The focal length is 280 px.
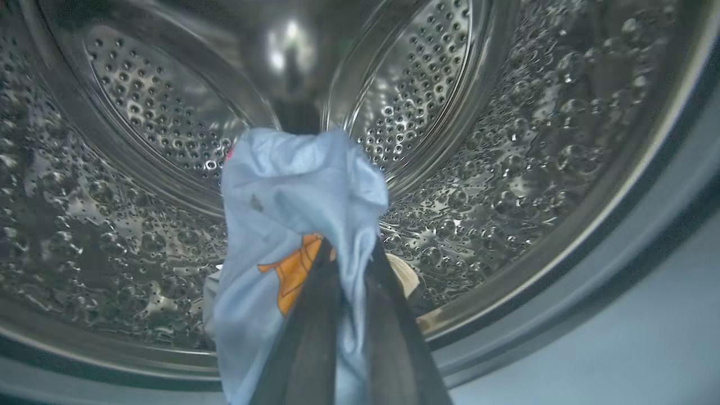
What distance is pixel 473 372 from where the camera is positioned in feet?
0.513

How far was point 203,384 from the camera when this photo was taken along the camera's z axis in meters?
0.180

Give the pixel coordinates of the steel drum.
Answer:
(507, 140)

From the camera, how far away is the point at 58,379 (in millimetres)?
137

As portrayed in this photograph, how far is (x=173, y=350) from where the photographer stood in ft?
0.589
